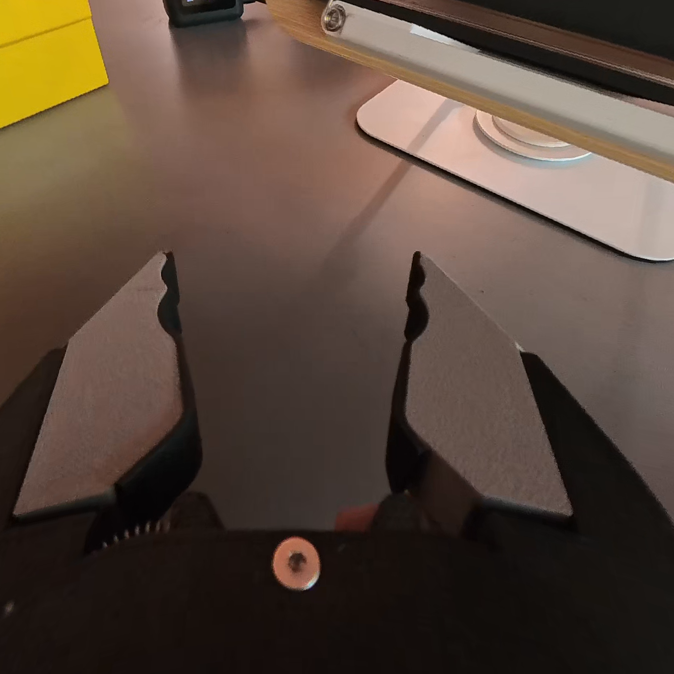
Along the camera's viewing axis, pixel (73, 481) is 2.4 in out.
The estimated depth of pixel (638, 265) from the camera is 9.5 in.
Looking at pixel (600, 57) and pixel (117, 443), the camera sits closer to pixel (117, 443).
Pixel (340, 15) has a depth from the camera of 6.9 in.
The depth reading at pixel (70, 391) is 2.9 in.
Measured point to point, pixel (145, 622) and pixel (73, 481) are 1.0 in apart.
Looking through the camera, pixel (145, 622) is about 1.8 in away.
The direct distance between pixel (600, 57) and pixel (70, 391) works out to 8.4 in.
